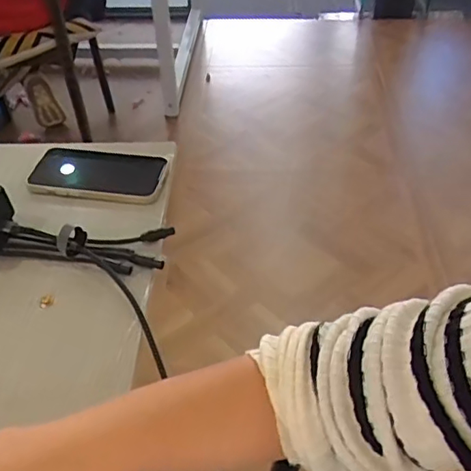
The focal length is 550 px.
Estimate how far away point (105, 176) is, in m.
0.59
